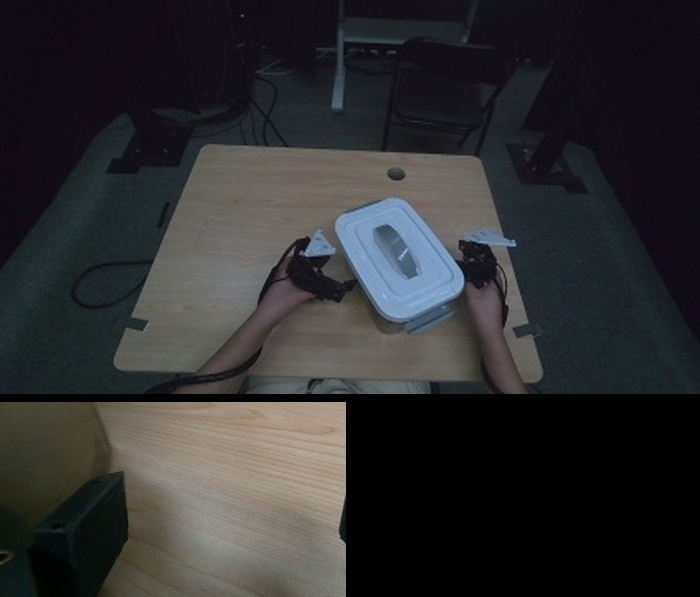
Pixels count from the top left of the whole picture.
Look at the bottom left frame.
Measured from the camera, the spot at pixel (268, 402) is nineteen centimetres away.
The z-distance from the camera to the spot at pixel (295, 403) is nineteen centimetres.
Seen from the camera, the spot at pixel (201, 535) lies at a depth of fifteen centimetres.
Seen from the camera, the spot at pixel (106, 526) lies at a depth of nine centimetres.
From the lens, the spot at pixel (182, 536) is about fifteen centimetres away.
The distance separating the spot at pixel (251, 455) and the spot at pixel (295, 403) is roughly six centimetres.
